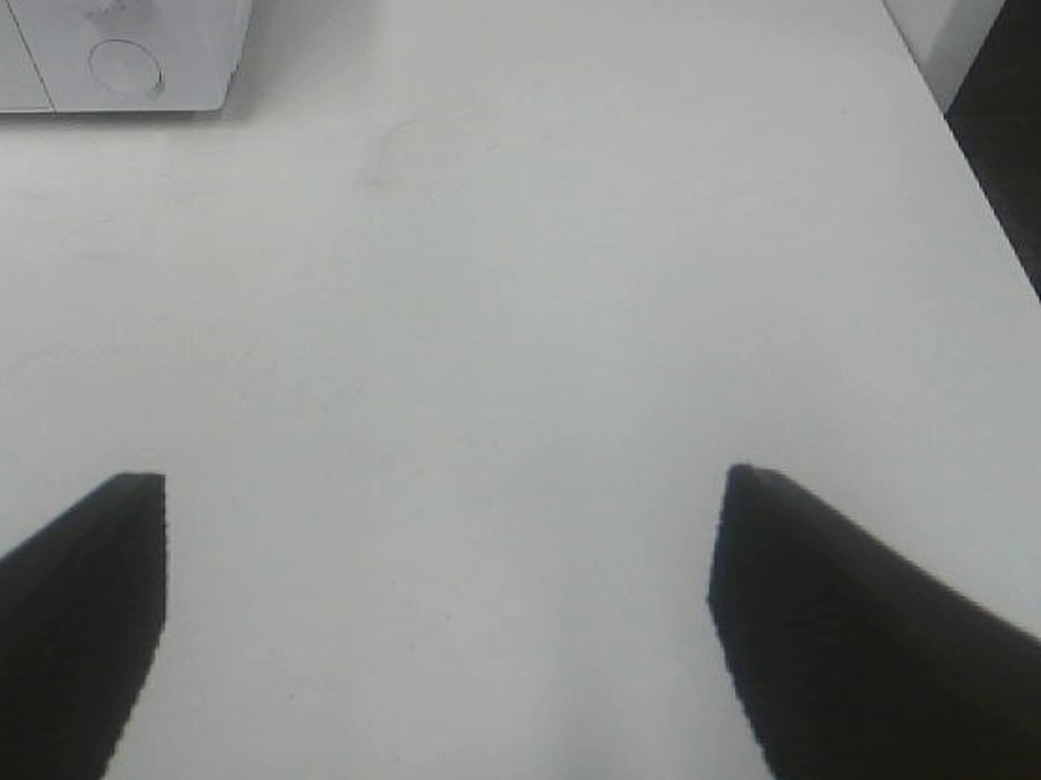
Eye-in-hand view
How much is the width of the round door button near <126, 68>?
0.035 meters

